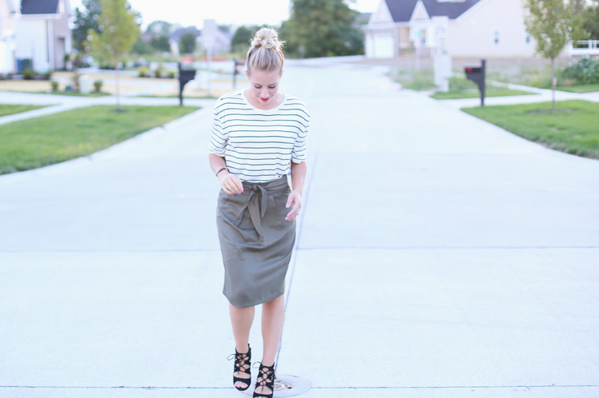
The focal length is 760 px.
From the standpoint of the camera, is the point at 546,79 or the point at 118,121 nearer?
the point at 118,121

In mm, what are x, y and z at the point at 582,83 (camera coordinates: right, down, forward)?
(8276, -3383, 22162)

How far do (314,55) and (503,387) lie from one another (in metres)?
74.4

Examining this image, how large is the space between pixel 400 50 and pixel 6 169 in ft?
194

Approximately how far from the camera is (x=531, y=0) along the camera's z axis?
1754 centimetres

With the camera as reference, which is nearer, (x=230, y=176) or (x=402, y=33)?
(x=230, y=176)

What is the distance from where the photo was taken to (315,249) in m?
7.01

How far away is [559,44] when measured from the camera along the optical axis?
1714 cm

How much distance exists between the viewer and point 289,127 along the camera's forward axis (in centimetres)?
381

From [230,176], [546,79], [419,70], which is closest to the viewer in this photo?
[230,176]

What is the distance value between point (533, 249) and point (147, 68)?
4340 centimetres

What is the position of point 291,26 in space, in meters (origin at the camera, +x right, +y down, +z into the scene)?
(-0.77, -17.40, 76.55)

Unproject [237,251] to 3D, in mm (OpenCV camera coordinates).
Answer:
(-309, 261, 3782)

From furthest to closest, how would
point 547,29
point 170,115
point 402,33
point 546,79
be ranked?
point 402,33 → point 546,79 → point 170,115 → point 547,29

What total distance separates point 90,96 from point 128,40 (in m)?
5.82

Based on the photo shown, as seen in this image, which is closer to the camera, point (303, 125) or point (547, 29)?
point (303, 125)

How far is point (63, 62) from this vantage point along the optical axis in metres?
46.3

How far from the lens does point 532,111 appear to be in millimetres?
17873

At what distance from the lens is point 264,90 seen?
3662 millimetres

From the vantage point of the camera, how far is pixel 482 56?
2131 inches

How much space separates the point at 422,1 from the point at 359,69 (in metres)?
13.8

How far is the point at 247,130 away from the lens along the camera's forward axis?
3.76m

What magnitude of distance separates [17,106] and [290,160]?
19641mm
